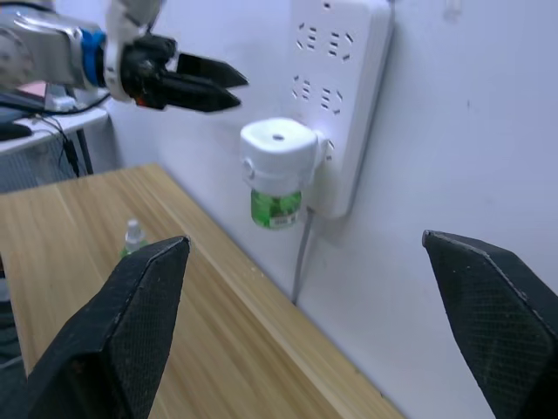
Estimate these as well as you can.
* **camera distance the spot at (267, 372) minus the spot at (373, 62) (cm):** 16
* **distance camera to the spot at (278, 223) (cm):** 29
* **the spot at (341, 374) depth estimate (cm):** 40
* **depth at the spot at (255, 291) (cm):** 48
* **lens-to-spot at (508, 379) distance (cm):** 7
* **depth to the spot at (206, 106) (cm):** 31
